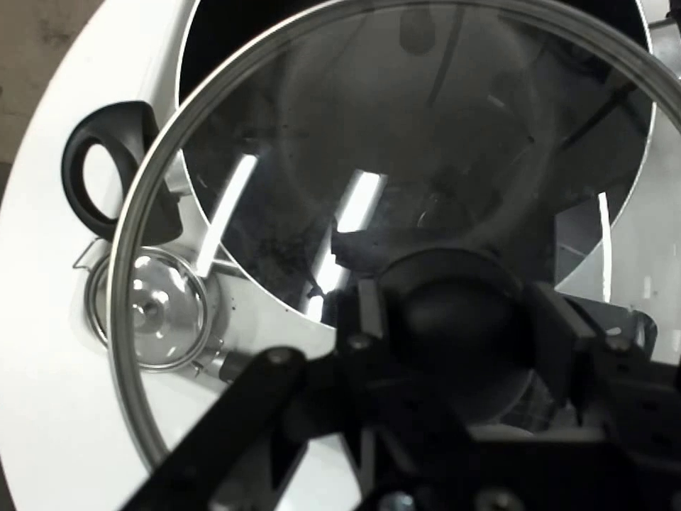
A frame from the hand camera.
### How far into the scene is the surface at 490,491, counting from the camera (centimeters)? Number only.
7.3

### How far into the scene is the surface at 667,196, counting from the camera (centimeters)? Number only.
35.8

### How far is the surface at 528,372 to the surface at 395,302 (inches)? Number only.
1.8

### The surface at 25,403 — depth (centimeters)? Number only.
49.1

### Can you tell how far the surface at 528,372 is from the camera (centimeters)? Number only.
15.8

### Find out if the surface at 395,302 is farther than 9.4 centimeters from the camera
yes

